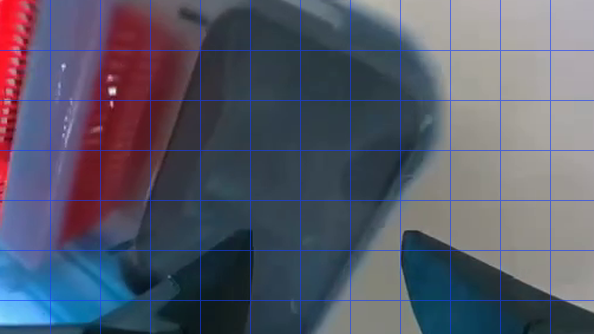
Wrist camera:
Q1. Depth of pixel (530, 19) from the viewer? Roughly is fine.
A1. 17 centimeters

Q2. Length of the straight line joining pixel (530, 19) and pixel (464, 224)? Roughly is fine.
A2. 10 centimeters

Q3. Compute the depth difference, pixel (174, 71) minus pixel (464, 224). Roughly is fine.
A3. 4 centimeters

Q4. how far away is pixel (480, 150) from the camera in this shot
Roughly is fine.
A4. 18 centimeters

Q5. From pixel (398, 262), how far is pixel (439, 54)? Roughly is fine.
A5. 11 centimeters

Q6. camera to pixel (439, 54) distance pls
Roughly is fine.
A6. 18 centimeters

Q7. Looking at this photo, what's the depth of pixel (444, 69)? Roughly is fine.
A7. 18 centimeters

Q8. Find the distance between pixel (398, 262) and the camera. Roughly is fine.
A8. 20 centimeters

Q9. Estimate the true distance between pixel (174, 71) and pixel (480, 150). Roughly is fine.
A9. 18 centimeters

